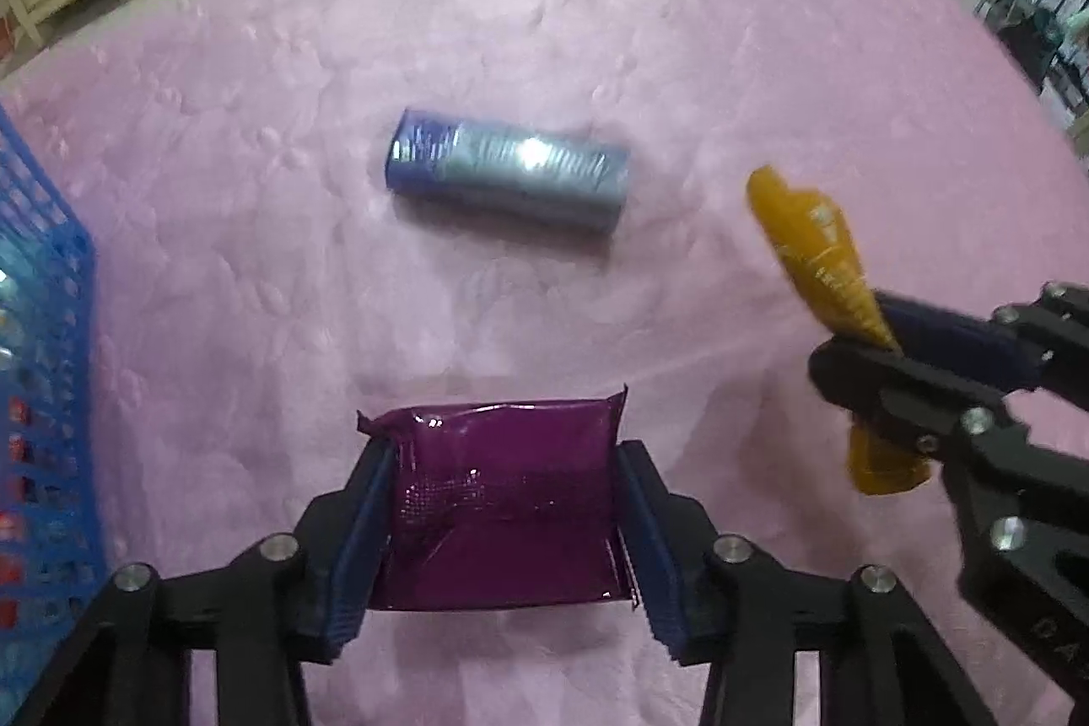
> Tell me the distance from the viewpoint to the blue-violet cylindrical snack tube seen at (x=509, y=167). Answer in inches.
approx. 6.1 in
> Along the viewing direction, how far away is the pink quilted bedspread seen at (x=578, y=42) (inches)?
approx. 8.2 in
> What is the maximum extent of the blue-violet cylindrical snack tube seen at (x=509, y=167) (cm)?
approx. 7.6 cm
